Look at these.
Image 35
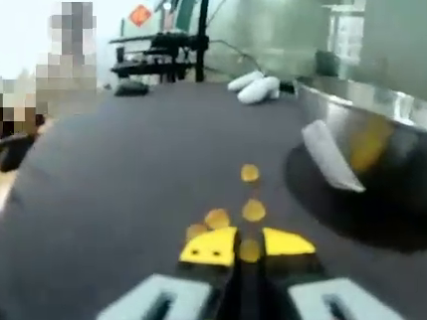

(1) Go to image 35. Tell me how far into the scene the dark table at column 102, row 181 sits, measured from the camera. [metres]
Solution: Approximately 0.176 m.
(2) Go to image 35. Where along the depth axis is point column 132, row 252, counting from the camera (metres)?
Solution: Approximately 0.115 m.
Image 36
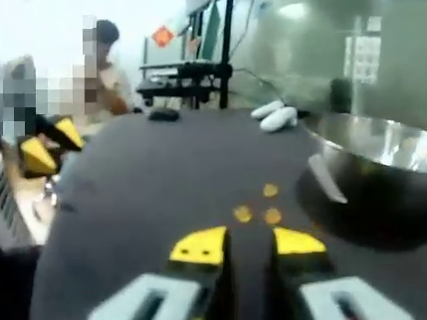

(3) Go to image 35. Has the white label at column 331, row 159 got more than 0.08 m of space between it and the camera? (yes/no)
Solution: Yes.
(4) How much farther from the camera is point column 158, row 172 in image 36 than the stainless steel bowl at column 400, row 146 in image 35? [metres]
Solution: 0.227 m.
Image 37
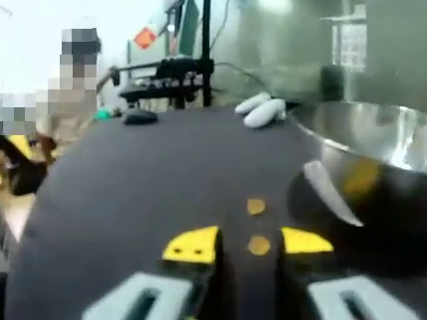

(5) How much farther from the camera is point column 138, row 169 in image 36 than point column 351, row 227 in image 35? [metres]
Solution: 0.172 m.
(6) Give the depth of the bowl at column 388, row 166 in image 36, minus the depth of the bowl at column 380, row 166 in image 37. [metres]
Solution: 0.031 m.
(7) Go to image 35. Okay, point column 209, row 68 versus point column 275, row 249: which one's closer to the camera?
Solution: Point column 275, row 249.
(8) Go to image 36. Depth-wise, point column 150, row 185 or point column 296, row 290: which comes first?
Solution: Point column 296, row 290.
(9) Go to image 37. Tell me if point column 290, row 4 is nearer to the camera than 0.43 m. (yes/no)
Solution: No.
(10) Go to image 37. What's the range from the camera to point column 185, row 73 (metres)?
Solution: Approximately 0.722 m.
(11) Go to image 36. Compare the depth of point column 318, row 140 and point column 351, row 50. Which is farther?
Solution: Point column 351, row 50.
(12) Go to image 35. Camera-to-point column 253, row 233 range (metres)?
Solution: Approximately 0.130 m.
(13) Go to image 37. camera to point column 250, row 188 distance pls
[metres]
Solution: Approximately 0.222 m.
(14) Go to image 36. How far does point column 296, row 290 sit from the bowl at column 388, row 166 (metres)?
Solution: Approximately 0.098 m.
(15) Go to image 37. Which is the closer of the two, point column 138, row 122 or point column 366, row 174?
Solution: Point column 366, row 174.
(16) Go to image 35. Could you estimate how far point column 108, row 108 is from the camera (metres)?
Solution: Approximately 0.379 m.
